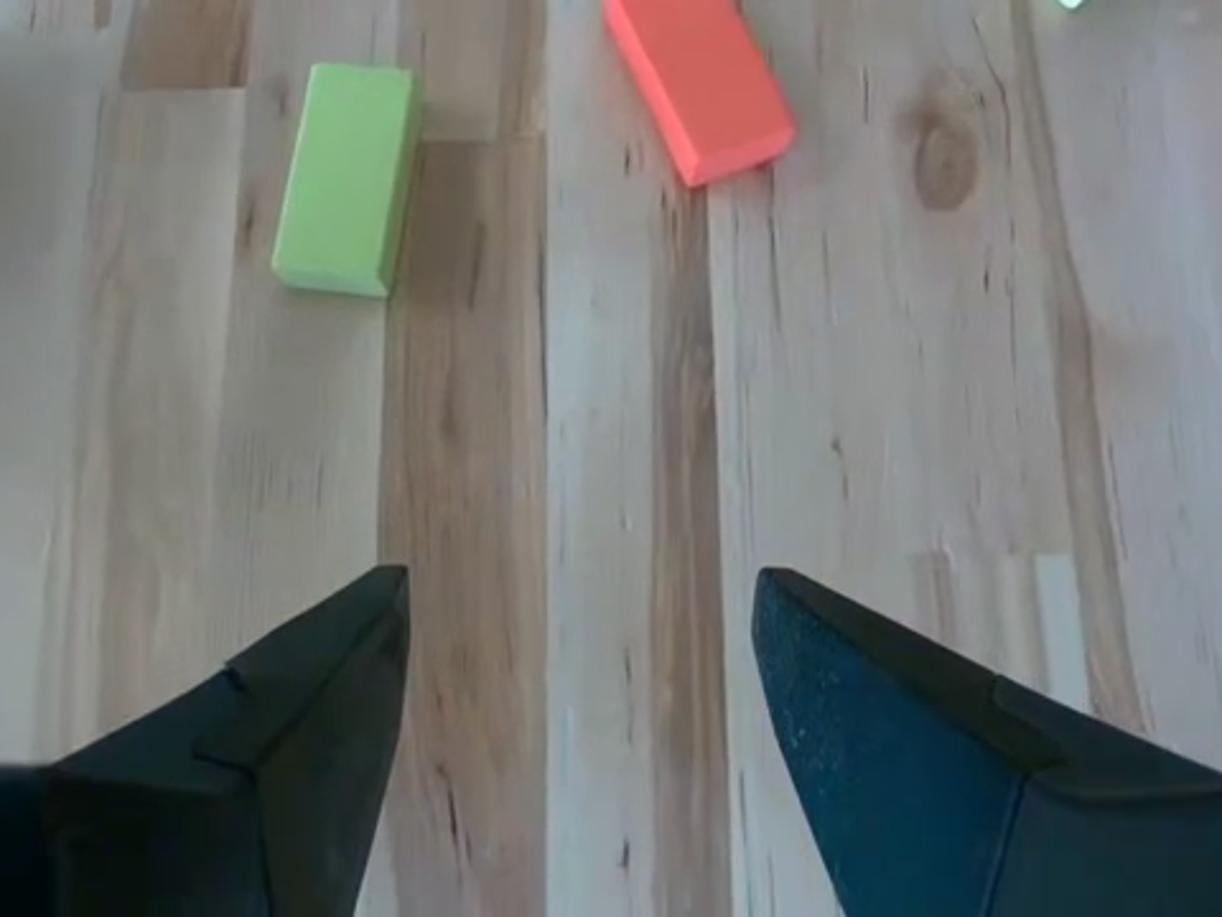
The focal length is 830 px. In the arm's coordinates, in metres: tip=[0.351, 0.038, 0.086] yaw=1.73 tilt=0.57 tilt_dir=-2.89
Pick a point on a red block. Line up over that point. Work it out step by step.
Red block: pixel (698, 64)
Spot straight below the gripper: (588, 628)
Offset right in the picture ≈ 0.033 m
Offset up in the picture ≈ 0.146 m
Picture right, in the arm's axes = (cos(yaw), sin(yaw)) = (cos(1.73), sin(1.73)) = (-0.159, 0.987)
Picture up, in the arm's axes = (-sin(yaw), cos(yaw)) = (-0.987, -0.159)
Move = offset right × picture right + offset up × picture up = 0.033 × (-0.159, 0.987) + 0.146 × (-0.987, -0.159) = (-0.149, 0.009) m
New position = tip + move = (0.351, 0.038) + (-0.149, 0.009) = (0.202, 0.047) m
Distance to move = √((-0.149)² + 0.009²) = 0.149 m
Lined up to begin with (within 0.02 m)? 0.149 ≥ 0.02, so no
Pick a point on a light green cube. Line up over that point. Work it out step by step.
Light green cube: pixel (357, 126)
Spot straight below the gripper: (588, 628)
Offset right in the picture ≈ -0.058 m
Offset up in the picture ≈ 0.131 m
Picture right, in the arm's axes = (cos(yaw), sin(yaw)) = (cos(1.73), sin(1.73)) = (-0.159, 0.987)
Picture up, in the arm's axes = (-sin(yaw), cos(yaw)) = (-0.987, -0.159)
Move = offset right × picture right + offset up × picture up = -0.058 × (-0.159, 0.987) + 0.131 × (-0.987, -0.159) = (-0.120, -0.078) m
New position = tip + move = (0.351, 0.038) + (-0.120, -0.078) = (0.231, -0.040) m
Distance to move = √((-0.120)² + (-0.078)²) = 0.143 m
Lined up to begin with (within 0.02 m)? 0.143 ≥ 0.02, so no
